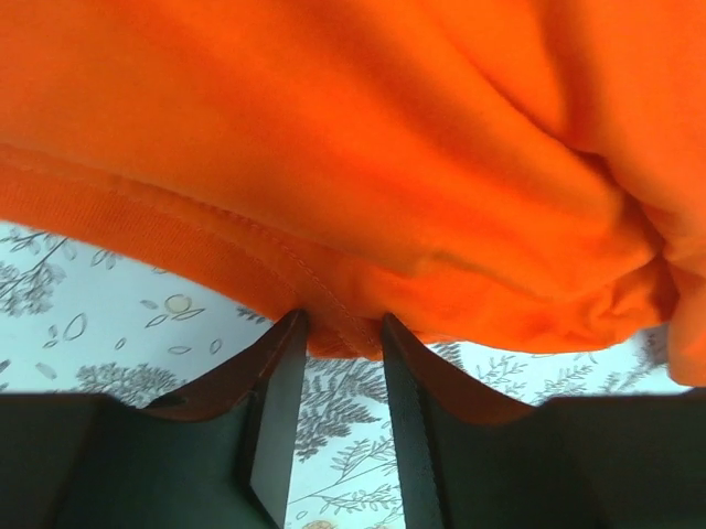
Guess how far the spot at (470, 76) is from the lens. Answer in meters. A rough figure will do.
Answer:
0.11 m
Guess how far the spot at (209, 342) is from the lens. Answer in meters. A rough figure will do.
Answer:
0.15 m
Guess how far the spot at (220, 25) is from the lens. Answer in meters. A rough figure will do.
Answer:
0.09 m
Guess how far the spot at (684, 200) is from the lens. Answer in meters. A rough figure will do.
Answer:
0.12 m
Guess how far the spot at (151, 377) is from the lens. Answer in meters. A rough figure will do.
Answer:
0.15 m
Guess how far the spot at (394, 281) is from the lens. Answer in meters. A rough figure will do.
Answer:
0.14 m
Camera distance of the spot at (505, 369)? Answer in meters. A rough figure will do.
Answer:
0.19 m
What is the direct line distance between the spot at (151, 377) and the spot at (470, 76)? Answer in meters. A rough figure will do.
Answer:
0.14 m
